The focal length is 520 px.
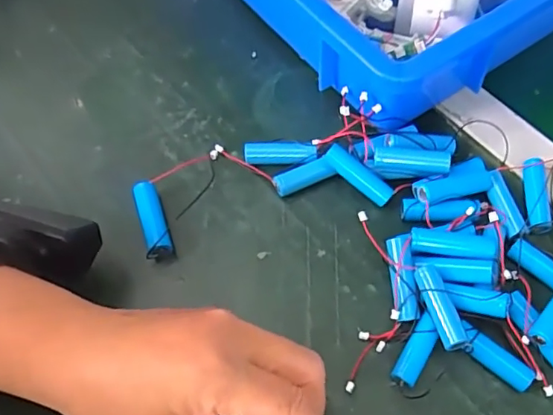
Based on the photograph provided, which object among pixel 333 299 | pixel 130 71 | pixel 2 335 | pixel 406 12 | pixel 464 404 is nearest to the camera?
pixel 2 335

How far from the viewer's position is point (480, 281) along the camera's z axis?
0.289m

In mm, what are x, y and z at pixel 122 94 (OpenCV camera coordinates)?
(-110, -80, 404)

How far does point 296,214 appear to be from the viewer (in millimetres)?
346

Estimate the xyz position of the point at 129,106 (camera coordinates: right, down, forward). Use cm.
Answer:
(-10.3, -7.1, 39.7)

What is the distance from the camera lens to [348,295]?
312 mm

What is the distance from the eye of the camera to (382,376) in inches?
11.13

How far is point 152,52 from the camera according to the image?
1.410 ft

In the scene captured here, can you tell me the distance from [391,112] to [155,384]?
22.8cm

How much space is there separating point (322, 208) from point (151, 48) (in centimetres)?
19.6

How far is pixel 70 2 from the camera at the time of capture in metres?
0.455

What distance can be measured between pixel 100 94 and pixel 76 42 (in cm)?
5.7

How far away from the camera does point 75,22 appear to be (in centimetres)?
44.1

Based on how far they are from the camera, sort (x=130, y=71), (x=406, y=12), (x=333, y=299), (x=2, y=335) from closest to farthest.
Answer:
1. (x=2, y=335)
2. (x=333, y=299)
3. (x=406, y=12)
4. (x=130, y=71)

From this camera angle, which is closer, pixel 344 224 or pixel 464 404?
pixel 464 404

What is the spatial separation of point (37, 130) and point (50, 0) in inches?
4.86

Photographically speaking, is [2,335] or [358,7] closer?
[2,335]

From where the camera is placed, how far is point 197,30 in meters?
0.443

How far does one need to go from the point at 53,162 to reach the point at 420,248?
10.08 inches

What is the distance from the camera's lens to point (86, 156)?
379 millimetres

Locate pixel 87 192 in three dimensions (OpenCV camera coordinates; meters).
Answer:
(-0.125, -0.008, 0.370)

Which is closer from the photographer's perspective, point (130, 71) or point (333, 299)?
point (333, 299)

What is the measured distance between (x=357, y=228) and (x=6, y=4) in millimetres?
356
